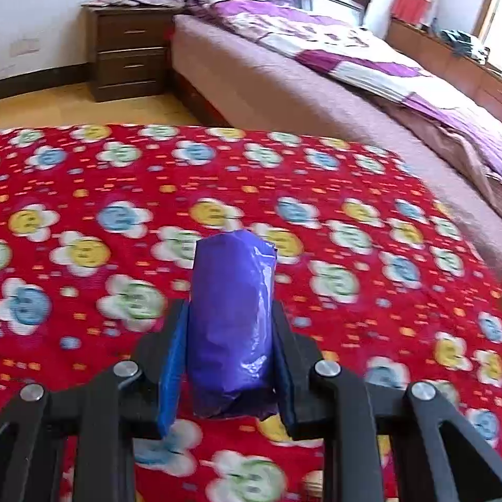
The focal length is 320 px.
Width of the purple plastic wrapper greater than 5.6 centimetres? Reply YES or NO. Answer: NO
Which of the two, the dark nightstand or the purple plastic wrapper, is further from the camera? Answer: The dark nightstand
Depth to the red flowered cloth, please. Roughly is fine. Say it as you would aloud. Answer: Twenty centimetres
